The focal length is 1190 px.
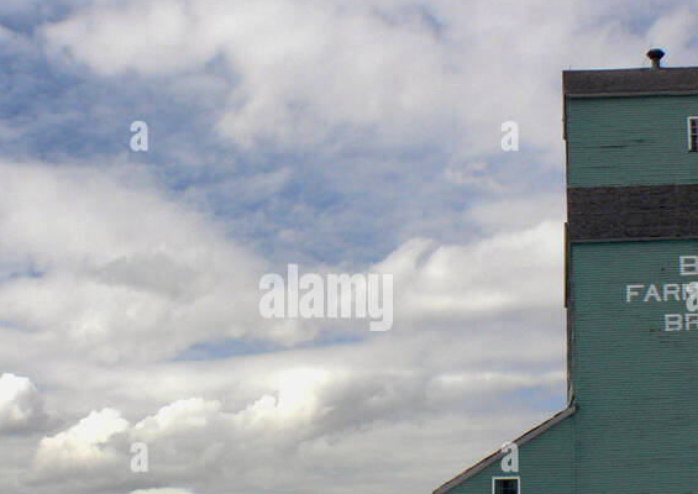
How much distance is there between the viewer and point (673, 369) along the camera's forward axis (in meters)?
36.3

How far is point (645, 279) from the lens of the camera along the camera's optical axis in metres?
37.5

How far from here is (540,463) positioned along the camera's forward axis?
118 feet

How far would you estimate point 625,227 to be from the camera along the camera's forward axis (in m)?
38.2

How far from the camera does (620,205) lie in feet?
128

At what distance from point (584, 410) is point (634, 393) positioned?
1.58 meters

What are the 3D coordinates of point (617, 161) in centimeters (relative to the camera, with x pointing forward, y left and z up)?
(3997, -885, 279)

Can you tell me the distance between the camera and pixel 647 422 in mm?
36091

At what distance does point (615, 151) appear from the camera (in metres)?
40.1

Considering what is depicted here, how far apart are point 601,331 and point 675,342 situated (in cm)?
224

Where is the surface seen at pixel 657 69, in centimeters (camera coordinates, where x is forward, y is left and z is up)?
(4104, -1039, 591)

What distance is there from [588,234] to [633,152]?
369 centimetres

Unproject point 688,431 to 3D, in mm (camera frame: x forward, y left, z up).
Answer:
(35810, -10252, -5580)

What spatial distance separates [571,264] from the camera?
39.0 metres

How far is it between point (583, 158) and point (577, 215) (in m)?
2.33

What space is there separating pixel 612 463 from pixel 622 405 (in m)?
1.80

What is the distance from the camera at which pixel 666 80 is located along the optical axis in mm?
40470
